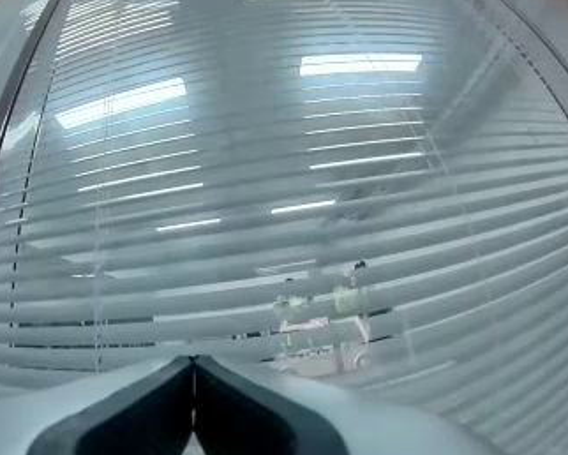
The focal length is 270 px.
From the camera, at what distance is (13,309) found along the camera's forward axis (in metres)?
0.17

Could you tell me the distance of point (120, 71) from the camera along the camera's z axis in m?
0.29

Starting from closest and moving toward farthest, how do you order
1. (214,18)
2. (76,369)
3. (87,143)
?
(76,369) < (87,143) < (214,18)

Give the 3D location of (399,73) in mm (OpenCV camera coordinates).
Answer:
(166, -202, 343)

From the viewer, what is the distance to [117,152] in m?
0.25

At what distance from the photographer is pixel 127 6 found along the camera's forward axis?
1.176ft

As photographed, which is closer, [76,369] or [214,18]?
[76,369]

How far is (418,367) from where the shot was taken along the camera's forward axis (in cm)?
22.1

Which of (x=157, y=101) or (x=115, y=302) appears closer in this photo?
(x=115, y=302)

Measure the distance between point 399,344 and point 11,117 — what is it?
0.55m

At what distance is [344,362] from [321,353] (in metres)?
0.02

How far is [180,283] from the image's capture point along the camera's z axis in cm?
21.6

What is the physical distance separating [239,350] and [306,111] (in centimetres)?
25.3

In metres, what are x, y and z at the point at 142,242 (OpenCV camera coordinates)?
(-0.130, 0.014, 0.223)

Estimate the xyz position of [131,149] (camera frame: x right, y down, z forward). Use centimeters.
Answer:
(-16.5, -9.1, 25.5)

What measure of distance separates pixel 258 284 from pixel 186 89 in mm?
249

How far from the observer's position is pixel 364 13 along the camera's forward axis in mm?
393

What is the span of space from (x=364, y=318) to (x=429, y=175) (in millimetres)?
165

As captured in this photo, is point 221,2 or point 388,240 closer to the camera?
point 388,240

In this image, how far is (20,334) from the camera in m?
0.17

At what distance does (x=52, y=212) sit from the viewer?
217mm

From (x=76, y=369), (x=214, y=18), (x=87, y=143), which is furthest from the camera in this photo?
(x=214, y=18)

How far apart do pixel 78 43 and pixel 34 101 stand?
0.482ft
